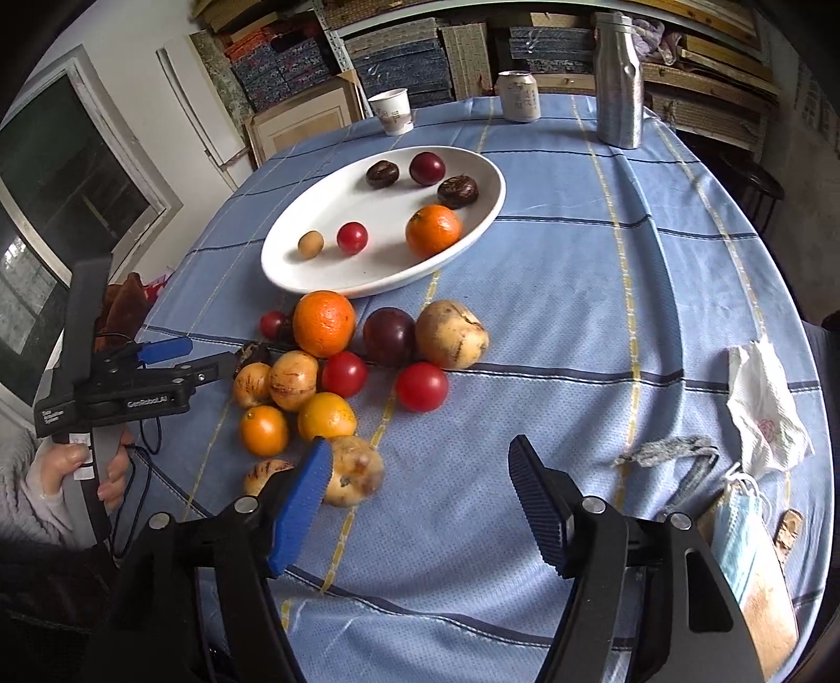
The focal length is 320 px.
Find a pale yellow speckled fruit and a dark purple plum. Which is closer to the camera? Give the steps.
Pale yellow speckled fruit: at (354, 475), depth ≈ 16.6 cm
Dark purple plum: at (390, 336), depth ≈ 20.4 cm
Compare the depths: 16.6 < 20.4
Answer: pale yellow speckled fruit
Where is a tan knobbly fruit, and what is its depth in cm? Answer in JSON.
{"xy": [451, 333], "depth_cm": 18.5}
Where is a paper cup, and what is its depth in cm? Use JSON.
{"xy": [394, 111], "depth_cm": 44.7}
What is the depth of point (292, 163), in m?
0.57
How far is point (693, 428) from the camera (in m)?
0.15
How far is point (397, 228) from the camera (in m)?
0.30
